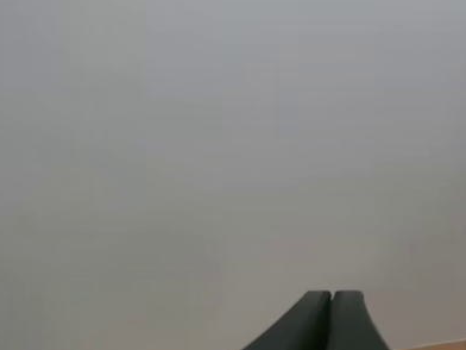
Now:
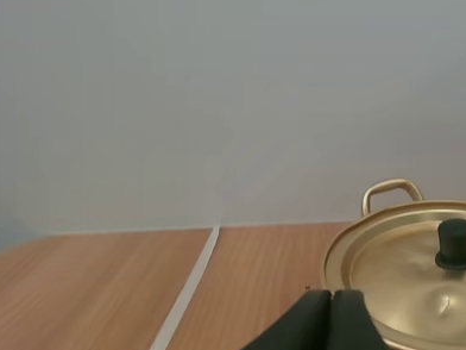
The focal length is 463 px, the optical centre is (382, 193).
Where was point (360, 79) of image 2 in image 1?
[328, 260]
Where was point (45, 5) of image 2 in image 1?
[94, 231]
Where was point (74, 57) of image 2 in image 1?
[112, 263]
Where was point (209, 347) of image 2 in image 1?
out of view
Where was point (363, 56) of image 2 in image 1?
[328, 245]
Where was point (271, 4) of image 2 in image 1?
[260, 217]
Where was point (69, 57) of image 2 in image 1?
[109, 263]
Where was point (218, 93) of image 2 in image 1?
[221, 278]
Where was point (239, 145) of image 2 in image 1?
[238, 313]
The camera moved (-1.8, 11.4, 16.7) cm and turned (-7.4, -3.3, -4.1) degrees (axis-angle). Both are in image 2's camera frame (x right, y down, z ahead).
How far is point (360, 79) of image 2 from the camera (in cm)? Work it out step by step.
Match in image 1: (328, 260)
Lens distortion: small
Without the rotation = (328, 260) rotated by (7.4, 3.3, 4.1) degrees = (353, 197)
Parallax in y = 197 - 79 = 118 px
Pixels from centre = 197 - 193 = 4 px
Depth = (focal length * move down - pixels from centre * move ahead) / parallax = (463 * 11.4 - 4 * 16.7) / 118 = (5278.2 - 66.8) / 118 = 5211.4 / 118 = 44.2 cm
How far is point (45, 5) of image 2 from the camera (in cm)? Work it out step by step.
Match in image 1: (94, 231)
Lens distortion: small
Without the rotation = (94, 231) rotated by (7.4, 3.3, 4.1) degrees = (130, 152)
Parallax in y = 152 - 5 = 147 px
Pixels from centre = 152 - 193 = -41 px
Depth = (focal length * move down - pixels from centre * move ahead) / parallax = (463 * 11.4 - (-41) * 16.7) / 147 = (5278.2 - (-684.7)) / 147 = 5962.9 / 147 = 40.6 cm
